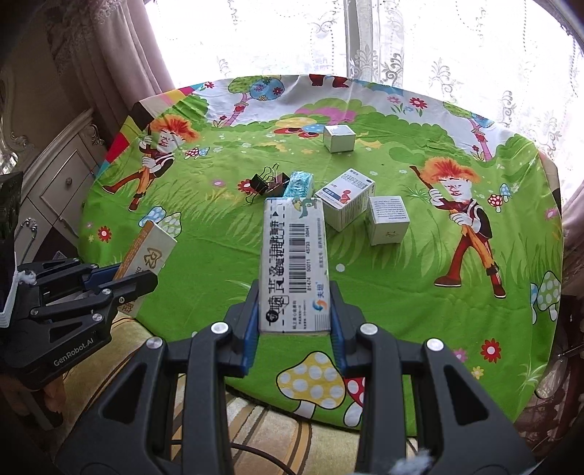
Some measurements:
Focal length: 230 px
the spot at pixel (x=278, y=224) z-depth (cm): 12
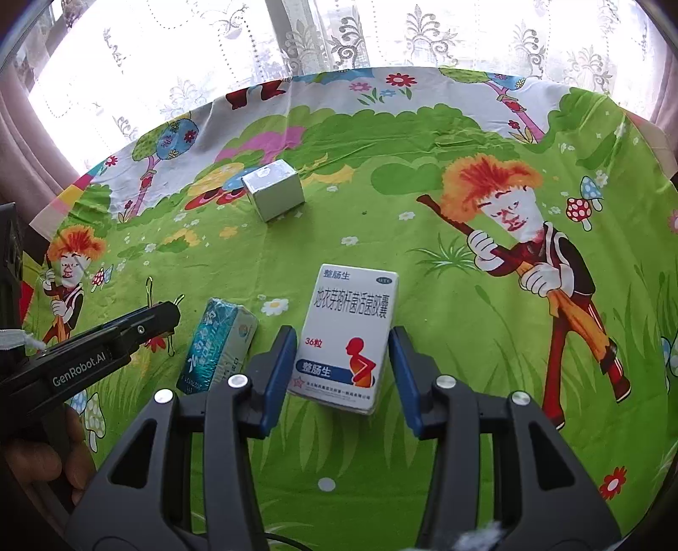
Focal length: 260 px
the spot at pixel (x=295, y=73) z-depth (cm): 35
